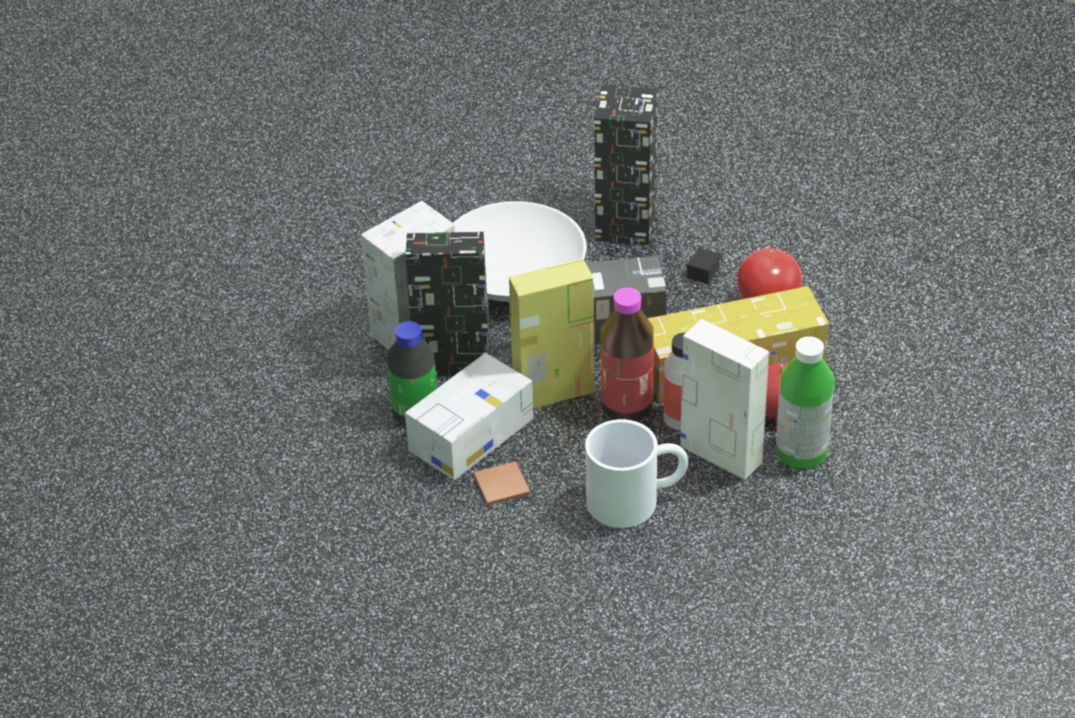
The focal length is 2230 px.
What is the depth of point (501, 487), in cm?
255.8
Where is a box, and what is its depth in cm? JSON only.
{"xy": [469, 415], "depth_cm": 256.5}
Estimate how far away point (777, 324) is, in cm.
265.4
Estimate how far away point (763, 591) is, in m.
2.44
